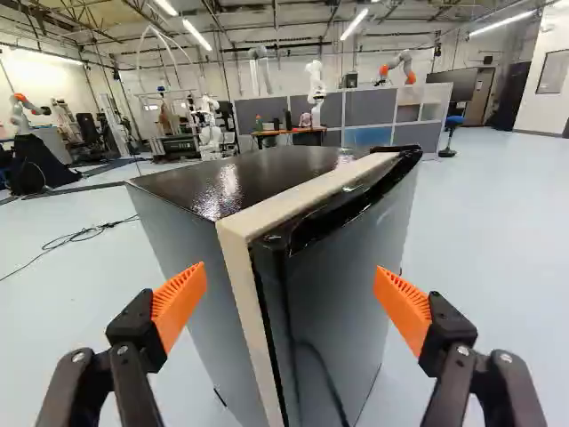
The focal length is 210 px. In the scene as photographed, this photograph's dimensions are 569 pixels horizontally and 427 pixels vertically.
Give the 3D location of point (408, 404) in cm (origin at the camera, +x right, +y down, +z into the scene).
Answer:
(38.5, 60.3, 69.5)

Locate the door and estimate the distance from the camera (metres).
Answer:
(347, 285), 0.294 metres

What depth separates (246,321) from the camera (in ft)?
0.856

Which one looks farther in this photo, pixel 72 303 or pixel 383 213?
pixel 72 303

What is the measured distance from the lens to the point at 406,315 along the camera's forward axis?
0.439 ft

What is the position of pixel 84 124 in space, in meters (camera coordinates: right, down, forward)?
(-5.067, -2.386, 5.005)

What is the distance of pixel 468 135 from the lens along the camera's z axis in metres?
5.952

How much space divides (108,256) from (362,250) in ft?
6.680

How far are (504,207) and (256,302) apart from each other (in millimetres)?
2673

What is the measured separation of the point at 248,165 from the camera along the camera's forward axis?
1.450 ft

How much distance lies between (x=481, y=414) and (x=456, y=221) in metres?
1.516

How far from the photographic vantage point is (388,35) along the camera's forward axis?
20.835ft

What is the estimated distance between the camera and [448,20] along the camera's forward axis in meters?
6.104

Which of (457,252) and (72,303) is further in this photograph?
(457,252)

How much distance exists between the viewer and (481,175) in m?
2.816

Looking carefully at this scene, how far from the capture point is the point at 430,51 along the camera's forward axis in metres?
6.461

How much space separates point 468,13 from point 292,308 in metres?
9.986

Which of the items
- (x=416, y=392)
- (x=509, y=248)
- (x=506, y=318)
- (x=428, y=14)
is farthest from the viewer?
(x=428, y=14)
